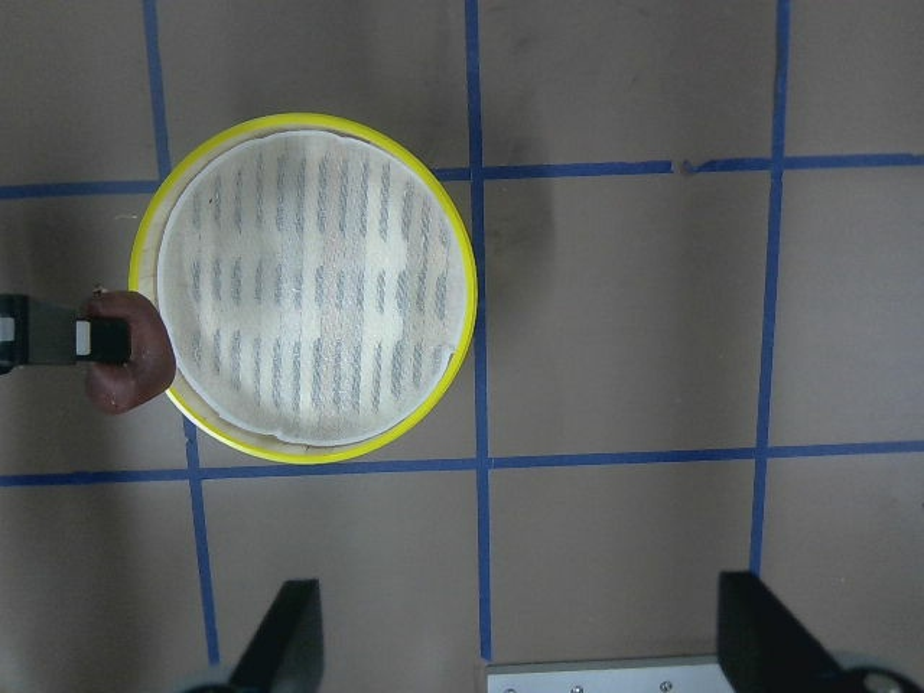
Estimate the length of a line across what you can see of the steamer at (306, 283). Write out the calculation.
True size ≈ 21.8 cm
Edge pixels: (248, 121), (367, 452)
Size in pixels = √((367 - 248)² + (452 - 121)²) = 352 px
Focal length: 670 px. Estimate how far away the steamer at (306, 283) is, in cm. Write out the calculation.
Depth = focal length · true size / size in pixels = 670 · 21.8 / 352 = 41.5 cm
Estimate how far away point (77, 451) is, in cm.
56.0
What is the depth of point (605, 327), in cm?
54.8
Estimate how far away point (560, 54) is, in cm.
51.0
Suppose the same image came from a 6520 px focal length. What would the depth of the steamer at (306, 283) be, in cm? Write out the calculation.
Depth = focal length · true size / size in pixels = 6520 · 21.8 / 352 = 403.8 cm
